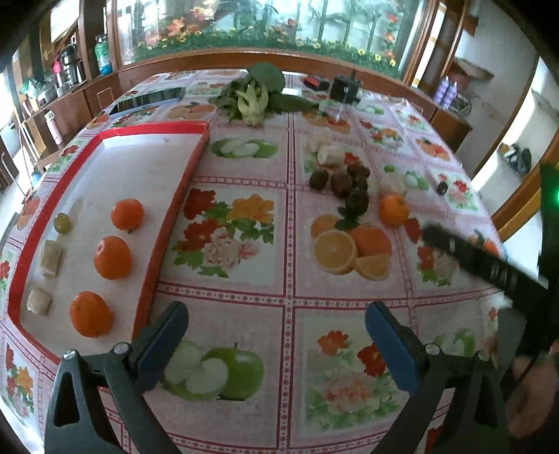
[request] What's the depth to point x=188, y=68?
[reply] 832 mm
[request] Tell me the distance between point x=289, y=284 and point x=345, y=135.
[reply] 267 mm
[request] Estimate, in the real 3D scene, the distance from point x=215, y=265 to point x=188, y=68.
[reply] 1258 mm
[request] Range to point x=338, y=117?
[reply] 340 mm
